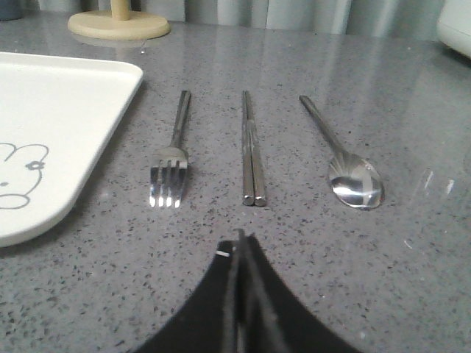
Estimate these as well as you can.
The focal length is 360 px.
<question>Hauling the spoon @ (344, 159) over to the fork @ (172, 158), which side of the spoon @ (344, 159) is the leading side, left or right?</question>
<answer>left</answer>
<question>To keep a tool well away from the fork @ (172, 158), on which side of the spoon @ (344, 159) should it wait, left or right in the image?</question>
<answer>right</answer>
